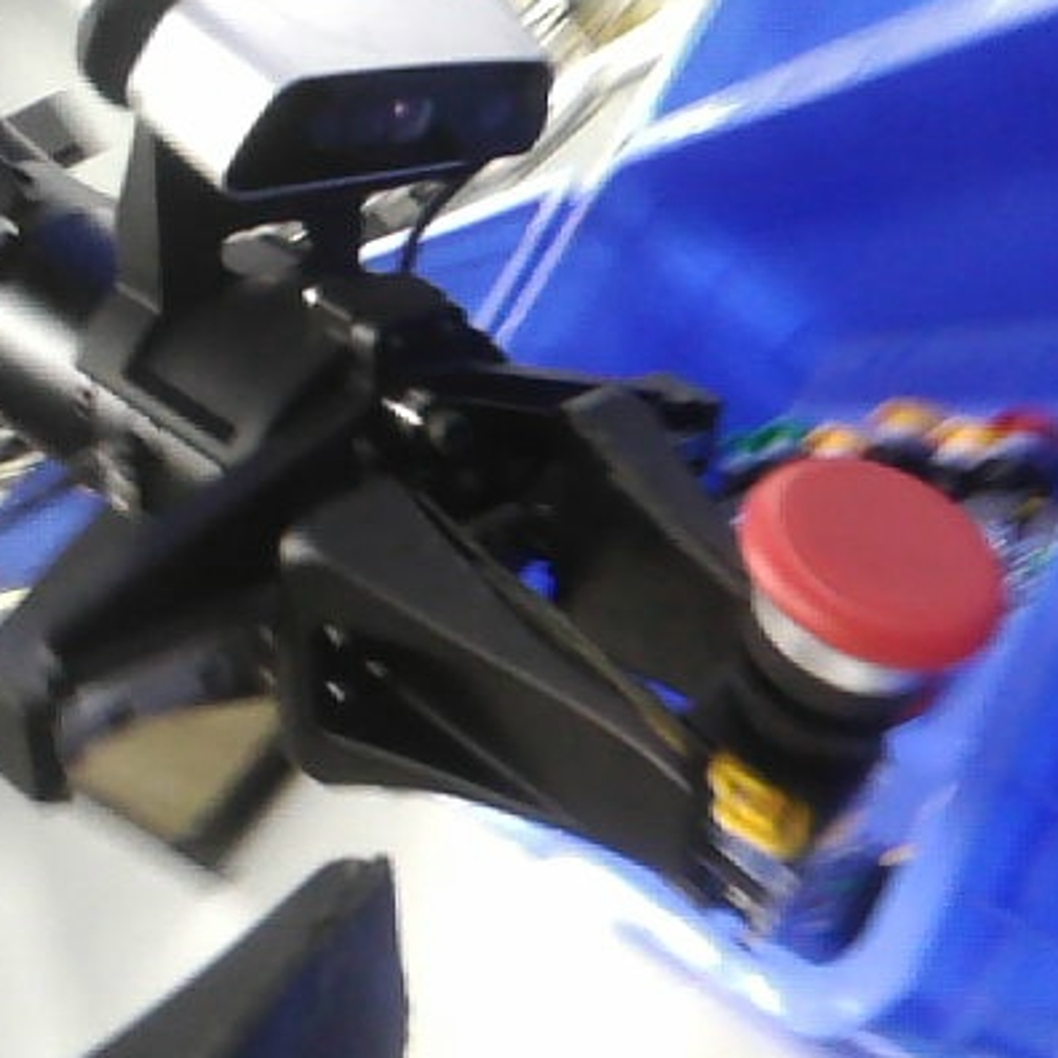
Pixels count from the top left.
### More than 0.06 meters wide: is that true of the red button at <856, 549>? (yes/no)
no

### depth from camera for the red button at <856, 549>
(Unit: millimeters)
177 millimeters

